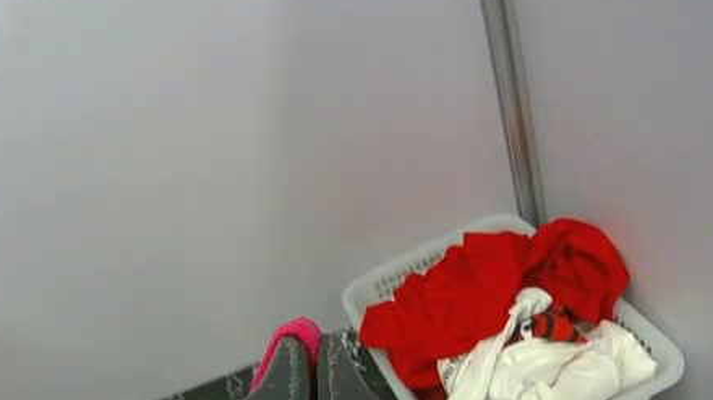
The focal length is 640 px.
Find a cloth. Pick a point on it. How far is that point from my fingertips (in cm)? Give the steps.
Where the fingertips would meet: pixel (313, 352), depth ≈ 14.9 cm
Cloth: pixel (449, 306), depth ≈ 70.6 cm
Ahead = object depth − fingertip depth = 70.6 − 14.9 = 55.7 cm
Right of the fingertips ≈ 14.5 cm
Down from the fingertips ≈ 2.2 cm
Total distance = √(ahead² + right² + down²) = √(55.7² + 14.5² + 2.2²) = 57.6 cm
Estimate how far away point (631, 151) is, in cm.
58.1
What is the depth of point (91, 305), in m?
0.85
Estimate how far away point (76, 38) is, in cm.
65.8
